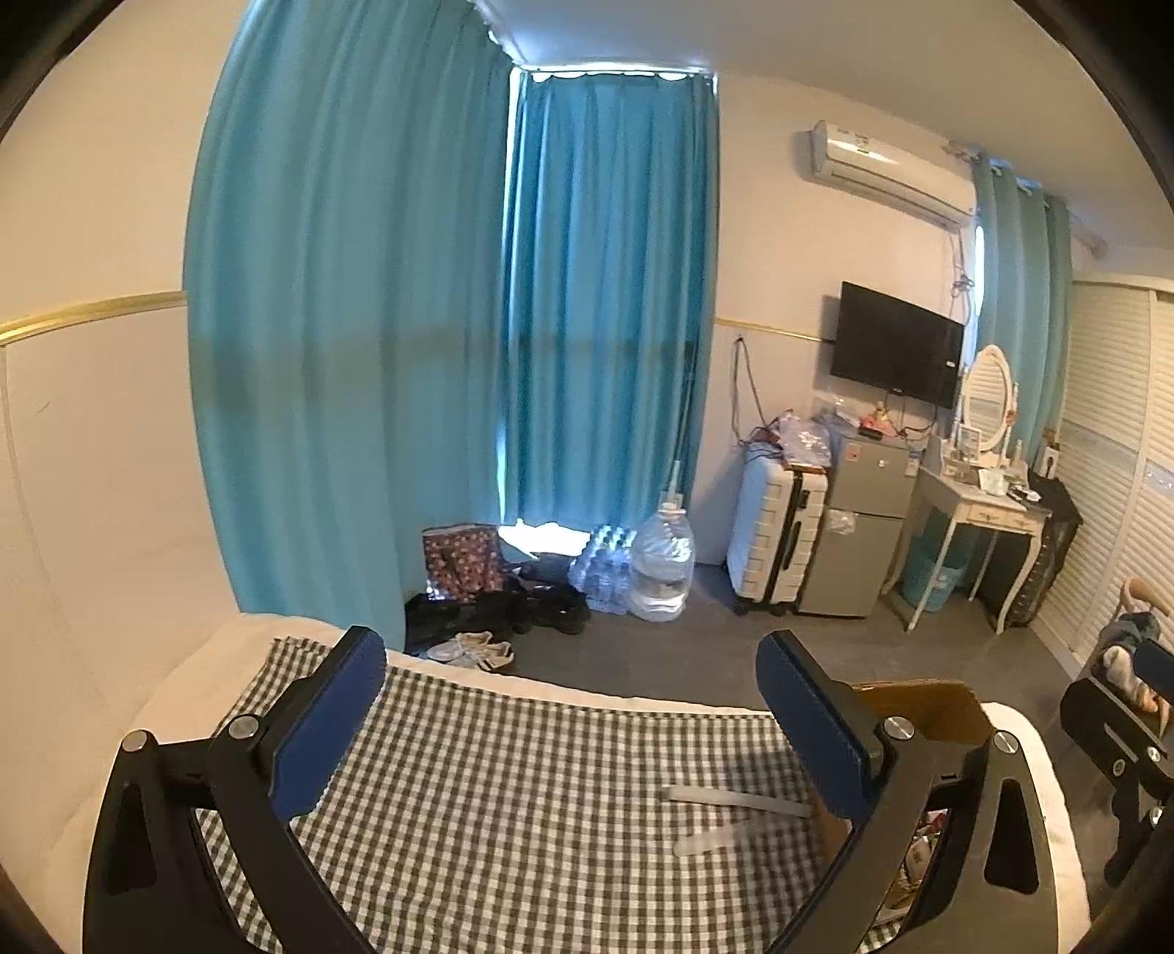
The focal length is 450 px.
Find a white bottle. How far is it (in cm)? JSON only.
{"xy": [662, 548], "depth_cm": 159.7}
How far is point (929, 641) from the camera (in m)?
1.520
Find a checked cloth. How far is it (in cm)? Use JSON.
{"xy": [478, 823], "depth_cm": 40.7}
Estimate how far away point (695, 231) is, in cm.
166.8
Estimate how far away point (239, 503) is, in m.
0.731
